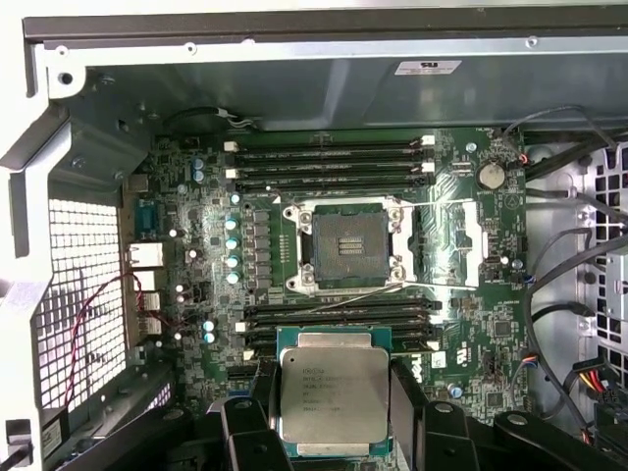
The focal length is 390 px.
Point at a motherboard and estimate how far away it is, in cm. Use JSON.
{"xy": [374, 228], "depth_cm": 30.5}
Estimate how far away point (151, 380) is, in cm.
27.4
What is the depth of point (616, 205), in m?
0.298
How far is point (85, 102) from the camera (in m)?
0.176
